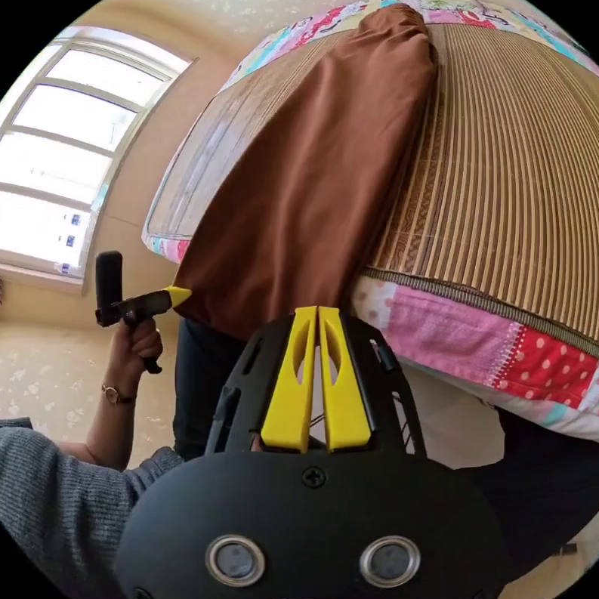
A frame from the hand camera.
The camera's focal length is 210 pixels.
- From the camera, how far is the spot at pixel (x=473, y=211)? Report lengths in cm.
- 14.1 cm or so.
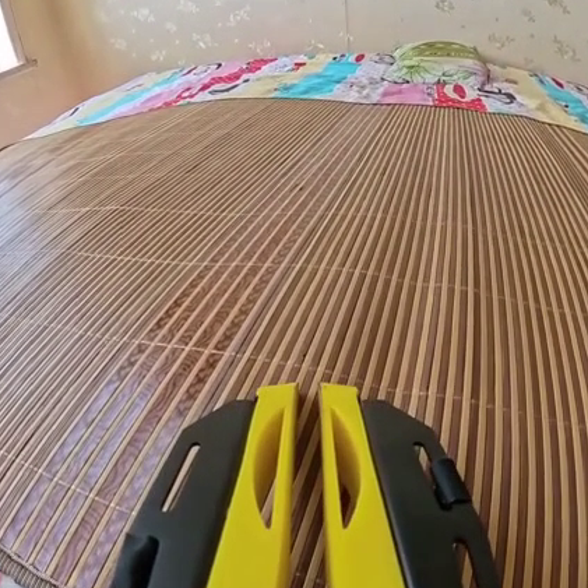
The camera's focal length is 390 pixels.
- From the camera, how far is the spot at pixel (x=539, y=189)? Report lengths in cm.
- 35.9 cm or so.
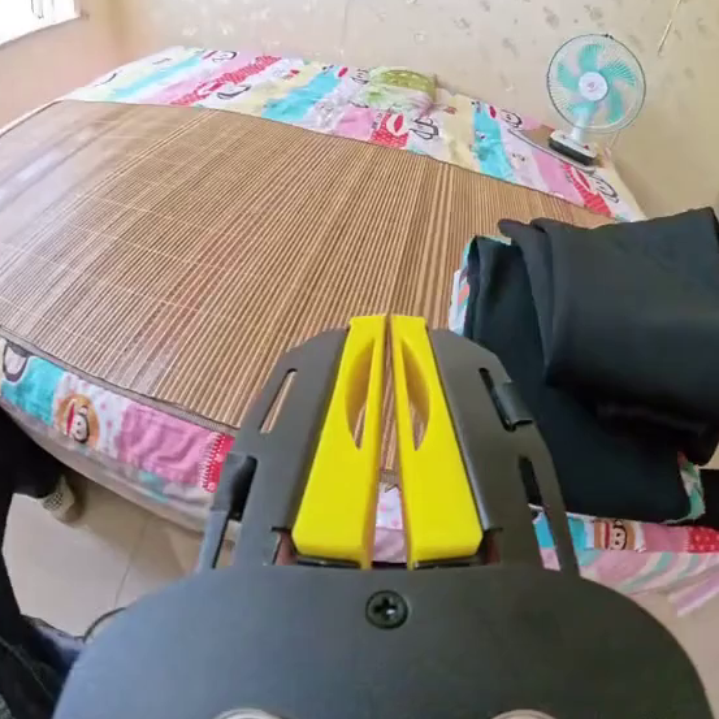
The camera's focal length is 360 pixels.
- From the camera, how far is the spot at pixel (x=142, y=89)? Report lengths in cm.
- 92.2 cm or so.
